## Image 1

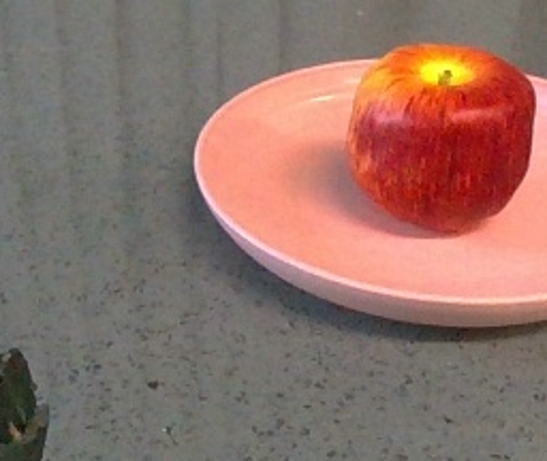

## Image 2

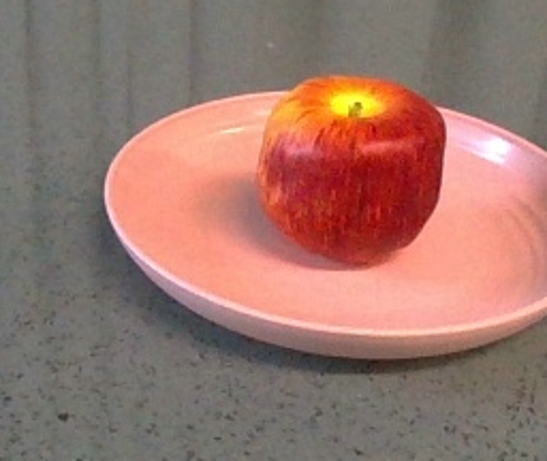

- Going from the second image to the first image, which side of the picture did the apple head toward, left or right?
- Right.
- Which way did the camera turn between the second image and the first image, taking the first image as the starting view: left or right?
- Right.
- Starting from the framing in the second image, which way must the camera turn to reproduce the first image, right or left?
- Left.
